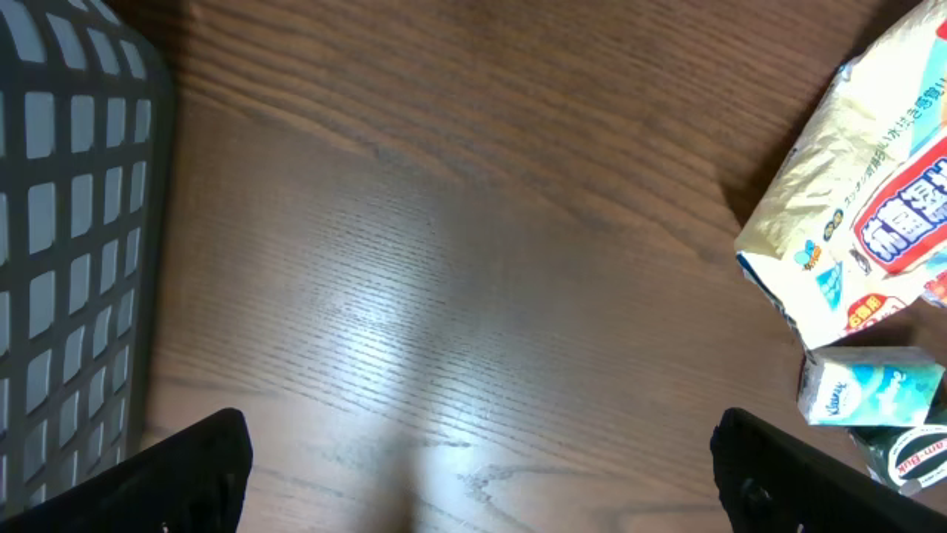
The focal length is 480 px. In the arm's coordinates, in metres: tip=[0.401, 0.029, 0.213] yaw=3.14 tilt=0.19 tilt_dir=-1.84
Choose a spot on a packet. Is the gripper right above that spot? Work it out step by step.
Packet: pixel (839, 242)
Spot straight below the gripper: (458, 228)
Gap right in the image ≈ 0.211 m
Gap up in the image ≈ 0.003 m
Image right, in the arm's axes = (cos(yaw), sin(yaw)) = (cos(3.14), sin(3.14)) = (-1.000, 0.002)
Image up, in the arm's axes = (-sin(yaw), cos(yaw)) = (-0.002, -1.000)
Move = gap right × image right + gap up × image up = 0.211 × (-1.000, 0.002) + 0.003 × (-0.002, -1.000) = (-0.211, -0.003) m
Goal = tip + move = (0.401, 0.029) + (-0.211, -0.003) = (0.190, 0.026) m
Distance to move = √((-0.211)² + (-0.003)²) = 0.211 m
Lined up (within 0.02 m)? 0.211 ≥ 0.02, so no
